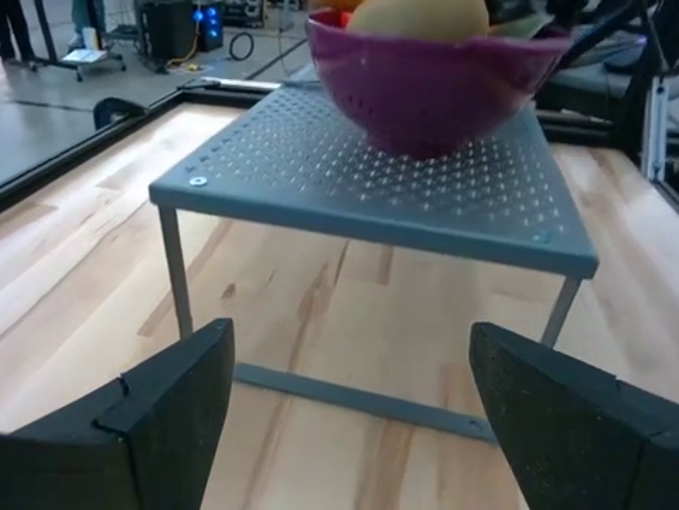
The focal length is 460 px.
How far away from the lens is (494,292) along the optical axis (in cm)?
42.0

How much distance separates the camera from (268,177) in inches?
10.29

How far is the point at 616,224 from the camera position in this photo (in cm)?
55.1

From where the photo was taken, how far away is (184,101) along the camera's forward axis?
0.83 meters

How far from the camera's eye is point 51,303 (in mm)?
367

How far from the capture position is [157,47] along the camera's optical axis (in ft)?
12.40

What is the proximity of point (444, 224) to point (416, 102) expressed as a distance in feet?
0.23

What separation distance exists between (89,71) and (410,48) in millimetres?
4294

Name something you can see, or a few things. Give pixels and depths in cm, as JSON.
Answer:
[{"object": "rack", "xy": [393, 199], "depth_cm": 24.9}]

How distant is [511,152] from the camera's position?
12.36 inches

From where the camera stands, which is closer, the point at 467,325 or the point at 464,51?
the point at 464,51

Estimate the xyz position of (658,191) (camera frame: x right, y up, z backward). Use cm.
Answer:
(42.9, 8.5, -64.1)

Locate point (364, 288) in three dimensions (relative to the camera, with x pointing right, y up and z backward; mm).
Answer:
(21, -30, -411)

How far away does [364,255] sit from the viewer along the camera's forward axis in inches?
17.81

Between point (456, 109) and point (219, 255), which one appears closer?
point (456, 109)

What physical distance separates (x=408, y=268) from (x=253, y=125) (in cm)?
19.9

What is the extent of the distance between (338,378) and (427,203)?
146mm

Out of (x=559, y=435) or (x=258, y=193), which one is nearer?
(x=559, y=435)
